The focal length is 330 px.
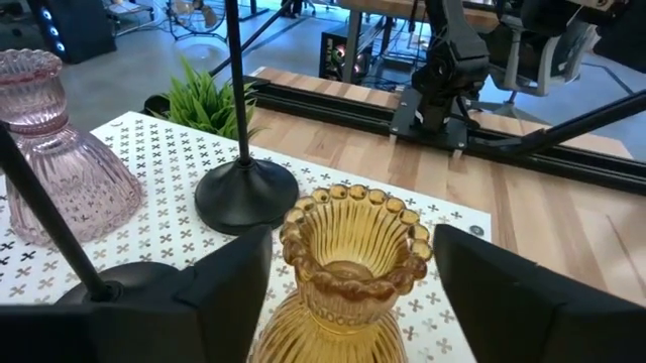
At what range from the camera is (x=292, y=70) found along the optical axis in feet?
10.184

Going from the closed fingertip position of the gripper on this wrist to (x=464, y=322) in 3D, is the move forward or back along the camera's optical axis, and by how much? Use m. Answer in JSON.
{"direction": "back", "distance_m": 0.021}

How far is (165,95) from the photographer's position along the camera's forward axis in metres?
0.538

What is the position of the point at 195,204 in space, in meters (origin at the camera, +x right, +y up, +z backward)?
(-0.087, -0.013, -0.218)

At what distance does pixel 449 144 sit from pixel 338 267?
1.585 feet

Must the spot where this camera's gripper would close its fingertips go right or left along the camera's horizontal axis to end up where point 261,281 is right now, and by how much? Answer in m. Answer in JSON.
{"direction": "left", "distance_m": 0.028}

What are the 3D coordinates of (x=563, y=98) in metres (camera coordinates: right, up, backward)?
(2.025, 0.740, -2.747)

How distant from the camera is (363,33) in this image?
7.364ft

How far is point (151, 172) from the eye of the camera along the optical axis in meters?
0.245

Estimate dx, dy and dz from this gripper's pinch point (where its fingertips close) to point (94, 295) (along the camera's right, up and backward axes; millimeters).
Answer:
(-102, -25, -19)

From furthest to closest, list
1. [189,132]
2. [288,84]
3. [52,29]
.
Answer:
[52,29] > [288,84] > [189,132]

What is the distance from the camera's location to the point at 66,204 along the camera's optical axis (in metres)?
0.187

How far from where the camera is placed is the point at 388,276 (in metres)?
0.084

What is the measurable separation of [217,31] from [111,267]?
4183mm

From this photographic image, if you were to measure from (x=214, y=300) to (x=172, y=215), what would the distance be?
16.9cm

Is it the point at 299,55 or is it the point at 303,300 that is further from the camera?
the point at 299,55

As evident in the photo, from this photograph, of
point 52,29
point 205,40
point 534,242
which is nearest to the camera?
point 534,242

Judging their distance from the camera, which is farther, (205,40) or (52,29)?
(205,40)

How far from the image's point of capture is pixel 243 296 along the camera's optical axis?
80 millimetres

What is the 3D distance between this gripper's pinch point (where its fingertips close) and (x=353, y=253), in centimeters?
0.7

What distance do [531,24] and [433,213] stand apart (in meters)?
0.180

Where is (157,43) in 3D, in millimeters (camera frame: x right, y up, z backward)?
(-1819, 1538, -3519)

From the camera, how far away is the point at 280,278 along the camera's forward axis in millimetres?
214

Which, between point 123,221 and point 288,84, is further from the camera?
point 288,84

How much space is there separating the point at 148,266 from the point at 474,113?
0.678 meters

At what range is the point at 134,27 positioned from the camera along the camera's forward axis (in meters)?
3.711

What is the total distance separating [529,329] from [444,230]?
1.56 inches
